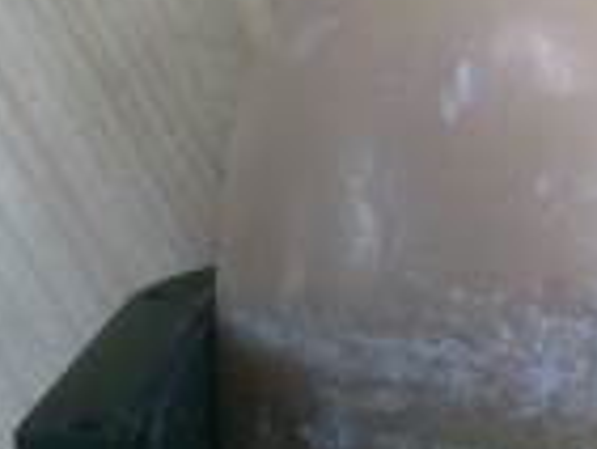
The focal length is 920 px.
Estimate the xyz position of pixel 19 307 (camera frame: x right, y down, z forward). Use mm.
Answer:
(-30, 9, 107)

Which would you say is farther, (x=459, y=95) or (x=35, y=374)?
(x=35, y=374)

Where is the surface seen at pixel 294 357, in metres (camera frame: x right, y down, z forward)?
(0.000, 0.011, 0.074)

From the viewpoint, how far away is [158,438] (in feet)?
0.234

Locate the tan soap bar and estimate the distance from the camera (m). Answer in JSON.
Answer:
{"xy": [522, 324], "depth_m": 0.066}

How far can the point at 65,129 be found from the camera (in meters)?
0.104

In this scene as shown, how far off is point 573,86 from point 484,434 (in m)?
0.027

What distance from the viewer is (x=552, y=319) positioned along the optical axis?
0.066 meters

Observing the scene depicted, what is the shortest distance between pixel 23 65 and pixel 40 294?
0.080 feet

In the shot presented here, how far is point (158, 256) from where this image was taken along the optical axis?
0.343 feet

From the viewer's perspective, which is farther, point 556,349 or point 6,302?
point 6,302

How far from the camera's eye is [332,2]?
7.5cm

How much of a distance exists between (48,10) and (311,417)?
0.054 m

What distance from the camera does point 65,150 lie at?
0.104 m

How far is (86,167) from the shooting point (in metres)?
0.104

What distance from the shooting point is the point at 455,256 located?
0.067 metres

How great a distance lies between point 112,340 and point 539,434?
36 millimetres

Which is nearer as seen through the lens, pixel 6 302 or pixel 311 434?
pixel 311 434
